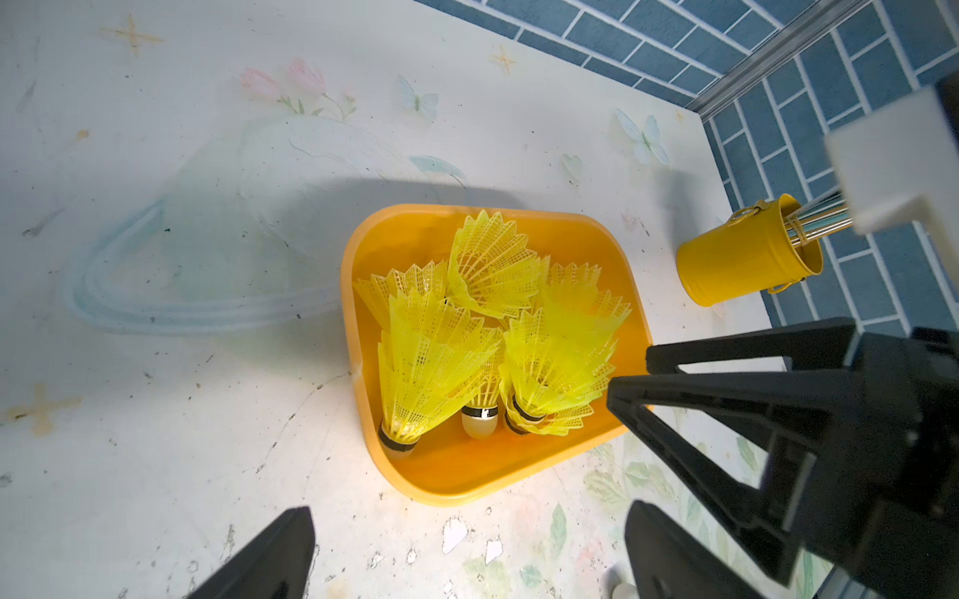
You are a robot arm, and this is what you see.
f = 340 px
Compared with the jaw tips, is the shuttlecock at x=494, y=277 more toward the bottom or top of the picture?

The shuttlecock at x=494, y=277 is nearer the top of the picture than the jaw tips.

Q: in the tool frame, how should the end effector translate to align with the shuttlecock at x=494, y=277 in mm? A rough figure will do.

18 millimeters right and 5 millimeters up should do it.

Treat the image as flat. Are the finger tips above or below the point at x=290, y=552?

The finger tips appear above the point at x=290, y=552 in the image.

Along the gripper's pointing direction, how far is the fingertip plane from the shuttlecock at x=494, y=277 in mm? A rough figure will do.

Roughly 162 millimeters.

